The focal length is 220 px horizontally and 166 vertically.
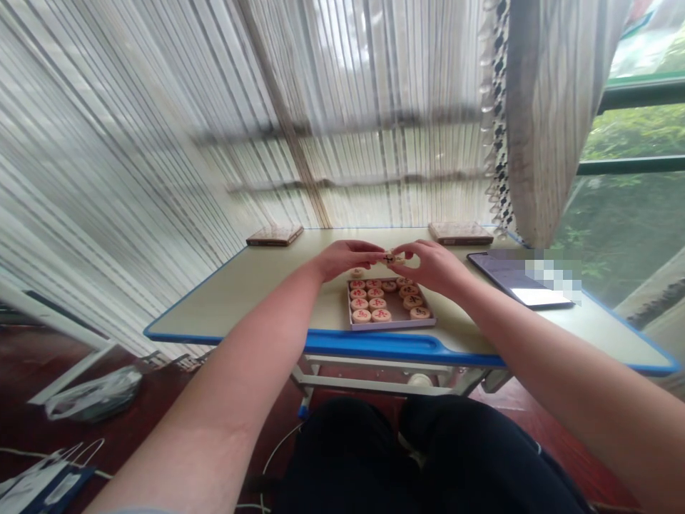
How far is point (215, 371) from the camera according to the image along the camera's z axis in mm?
213

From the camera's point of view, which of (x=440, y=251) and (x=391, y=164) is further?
(x=391, y=164)

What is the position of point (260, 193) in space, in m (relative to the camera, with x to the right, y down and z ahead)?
(-0.216, -0.223, 0.590)

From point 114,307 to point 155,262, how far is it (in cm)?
38.6

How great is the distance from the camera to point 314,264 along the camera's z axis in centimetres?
33.4

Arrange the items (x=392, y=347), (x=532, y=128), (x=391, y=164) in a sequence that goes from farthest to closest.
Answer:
(x=391, y=164) → (x=532, y=128) → (x=392, y=347)

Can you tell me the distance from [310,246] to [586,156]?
18.971ft

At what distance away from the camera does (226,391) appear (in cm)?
20.6

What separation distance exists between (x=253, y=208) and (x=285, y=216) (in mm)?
94

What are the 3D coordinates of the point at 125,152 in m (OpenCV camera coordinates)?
(-0.416, -0.266, 0.428)

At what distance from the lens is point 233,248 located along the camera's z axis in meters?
0.647

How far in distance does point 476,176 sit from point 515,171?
0.122 m

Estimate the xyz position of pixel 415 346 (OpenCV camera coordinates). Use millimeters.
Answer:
(90, 147, 277)

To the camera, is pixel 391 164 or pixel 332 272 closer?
pixel 332 272

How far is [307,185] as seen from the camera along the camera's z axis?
1.810ft

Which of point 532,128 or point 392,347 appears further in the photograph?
point 532,128

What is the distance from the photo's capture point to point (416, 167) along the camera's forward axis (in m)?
0.492

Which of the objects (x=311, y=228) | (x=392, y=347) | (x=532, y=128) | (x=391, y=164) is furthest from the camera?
(x=311, y=228)

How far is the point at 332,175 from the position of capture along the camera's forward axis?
0.508 m

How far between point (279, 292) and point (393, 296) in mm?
194

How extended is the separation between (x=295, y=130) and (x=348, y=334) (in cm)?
51.8

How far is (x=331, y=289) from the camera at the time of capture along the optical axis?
0.398m

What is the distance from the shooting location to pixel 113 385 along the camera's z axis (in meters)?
1.012
